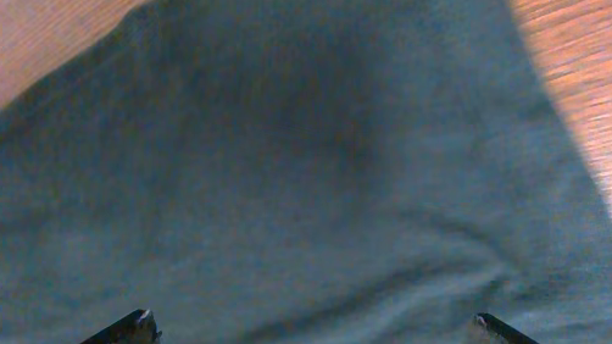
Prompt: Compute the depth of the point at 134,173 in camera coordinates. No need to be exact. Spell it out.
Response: twenty centimetres

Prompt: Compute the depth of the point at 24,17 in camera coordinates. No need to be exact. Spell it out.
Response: twenty-one centimetres

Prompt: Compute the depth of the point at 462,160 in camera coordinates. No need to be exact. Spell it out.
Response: fourteen centimetres

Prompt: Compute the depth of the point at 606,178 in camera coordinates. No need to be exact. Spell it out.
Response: thirteen centimetres

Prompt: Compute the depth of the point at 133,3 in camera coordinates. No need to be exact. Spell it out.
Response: nineteen centimetres

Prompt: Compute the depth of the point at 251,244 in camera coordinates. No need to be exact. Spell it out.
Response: eighteen centimetres

